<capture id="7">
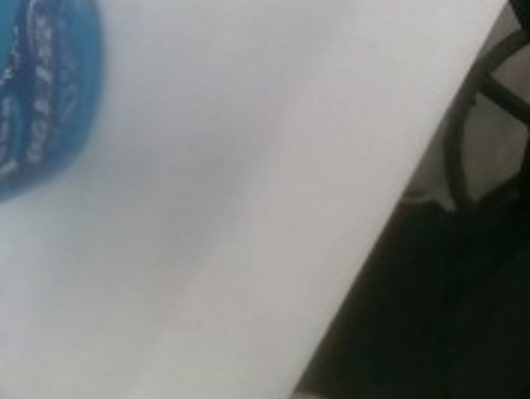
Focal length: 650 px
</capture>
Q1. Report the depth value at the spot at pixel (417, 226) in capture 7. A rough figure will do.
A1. 456 mm.

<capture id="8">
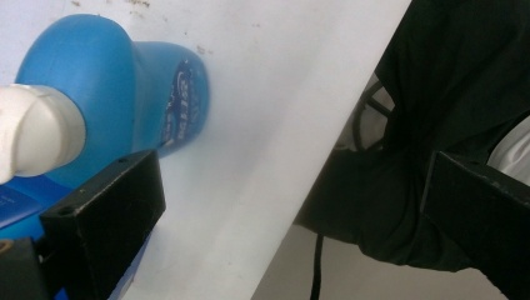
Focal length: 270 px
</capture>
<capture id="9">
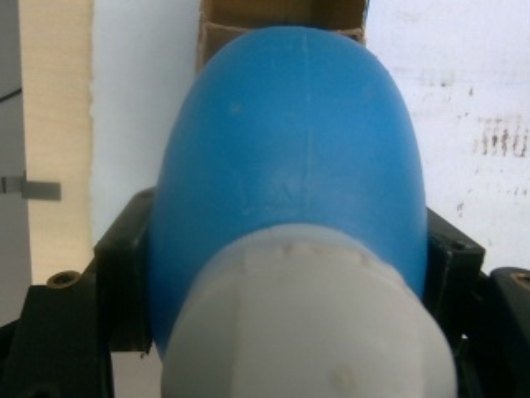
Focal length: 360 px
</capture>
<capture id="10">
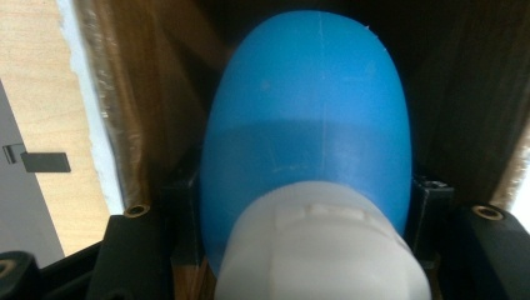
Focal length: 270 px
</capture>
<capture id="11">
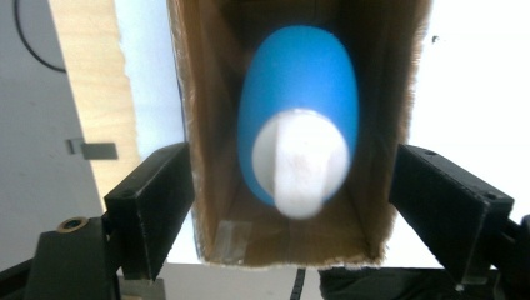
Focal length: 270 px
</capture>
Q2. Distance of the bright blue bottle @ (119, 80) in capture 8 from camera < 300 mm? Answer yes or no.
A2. Yes.

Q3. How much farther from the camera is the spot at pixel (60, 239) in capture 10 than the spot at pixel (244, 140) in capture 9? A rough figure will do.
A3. 241 mm.

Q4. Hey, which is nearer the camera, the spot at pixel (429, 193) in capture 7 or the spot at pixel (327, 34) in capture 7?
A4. The spot at pixel (327, 34) in capture 7.

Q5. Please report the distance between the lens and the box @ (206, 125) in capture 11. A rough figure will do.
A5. 137 mm.

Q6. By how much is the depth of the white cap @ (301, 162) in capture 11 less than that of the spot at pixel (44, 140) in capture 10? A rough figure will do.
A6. 156 mm.

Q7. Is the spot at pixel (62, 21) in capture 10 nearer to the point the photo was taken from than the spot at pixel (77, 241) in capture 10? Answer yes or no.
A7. Yes.

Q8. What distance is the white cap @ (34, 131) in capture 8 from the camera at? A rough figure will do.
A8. 92 mm.

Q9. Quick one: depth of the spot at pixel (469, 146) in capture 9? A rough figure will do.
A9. 415 mm.

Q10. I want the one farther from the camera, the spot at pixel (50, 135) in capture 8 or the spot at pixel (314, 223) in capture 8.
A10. The spot at pixel (314, 223) in capture 8.

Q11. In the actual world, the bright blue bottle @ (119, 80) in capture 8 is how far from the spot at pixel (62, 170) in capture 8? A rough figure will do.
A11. 46 mm.

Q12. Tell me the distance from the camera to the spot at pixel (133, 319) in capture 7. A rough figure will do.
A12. 294 mm.

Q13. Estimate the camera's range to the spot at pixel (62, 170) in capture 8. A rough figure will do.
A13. 98 mm.

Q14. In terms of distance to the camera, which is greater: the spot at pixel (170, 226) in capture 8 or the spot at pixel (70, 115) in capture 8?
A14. The spot at pixel (170, 226) in capture 8.

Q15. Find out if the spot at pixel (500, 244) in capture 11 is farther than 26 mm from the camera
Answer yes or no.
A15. Yes.

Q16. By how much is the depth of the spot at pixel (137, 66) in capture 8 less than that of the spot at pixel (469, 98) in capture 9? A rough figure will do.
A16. 272 mm.

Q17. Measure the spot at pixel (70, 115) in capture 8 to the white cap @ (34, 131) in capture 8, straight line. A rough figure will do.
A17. 14 mm.

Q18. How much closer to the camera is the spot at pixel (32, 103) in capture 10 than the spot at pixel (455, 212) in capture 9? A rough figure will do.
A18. 174 mm.

